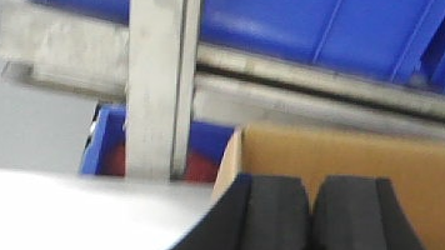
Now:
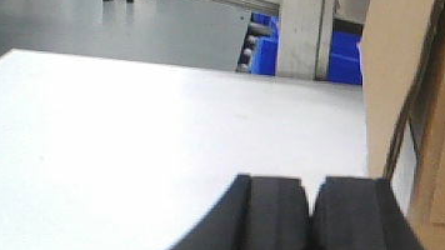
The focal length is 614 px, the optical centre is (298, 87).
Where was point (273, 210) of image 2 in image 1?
on the gripper
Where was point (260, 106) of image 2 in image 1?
[97, 241]
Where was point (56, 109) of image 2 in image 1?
out of view
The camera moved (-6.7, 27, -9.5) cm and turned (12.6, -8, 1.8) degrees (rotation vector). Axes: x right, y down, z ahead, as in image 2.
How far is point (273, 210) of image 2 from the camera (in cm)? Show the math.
In image 1: it moves with the camera, so can't triangulate
Depth ≈ 10.1 cm
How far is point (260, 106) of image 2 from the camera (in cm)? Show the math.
In image 1: (97, 241)
Lens distortion: small
Corrected for the turn = (97, 241) rotated by (-12.6, 8, -1.8) degrees = (183, 392)
Shift in y = 392 - 106 = 286 px
Pixels from centre = 392 - 87 = 305 px
Depth = (focal length × move down - pixels from centre × move ahead) / shift = (614 × 27 - 305 × (-9.5)) / 286 = (16578 - (-2897.5)) / 286 = 19475.5 / 286 = 68.1 cm
